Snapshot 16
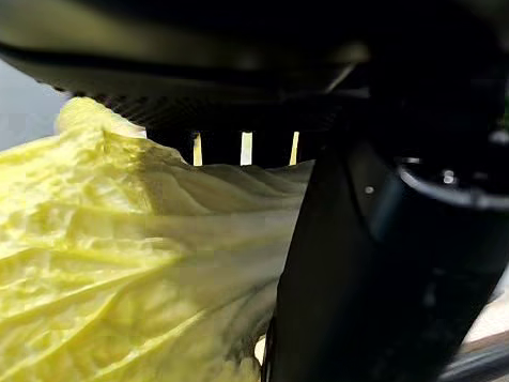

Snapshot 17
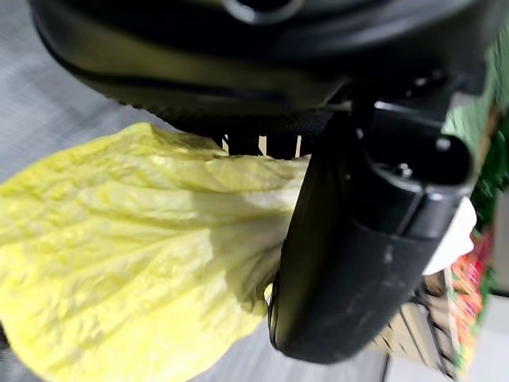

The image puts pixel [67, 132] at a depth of 570 mm.
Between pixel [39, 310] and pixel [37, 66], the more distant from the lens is pixel [37, 66].
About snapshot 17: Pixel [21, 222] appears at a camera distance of 112 mm.
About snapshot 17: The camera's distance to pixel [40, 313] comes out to 88 mm.
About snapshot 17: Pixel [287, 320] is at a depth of 77 mm.
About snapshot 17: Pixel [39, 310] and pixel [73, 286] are 12 mm apart.
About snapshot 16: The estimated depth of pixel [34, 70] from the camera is 64 mm.
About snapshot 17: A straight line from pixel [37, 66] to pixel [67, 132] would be 148 mm long.
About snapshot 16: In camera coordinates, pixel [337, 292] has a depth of 58 mm.
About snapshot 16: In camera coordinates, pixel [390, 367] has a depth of 61 mm.
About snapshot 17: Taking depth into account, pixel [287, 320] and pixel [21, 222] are 128 mm apart.
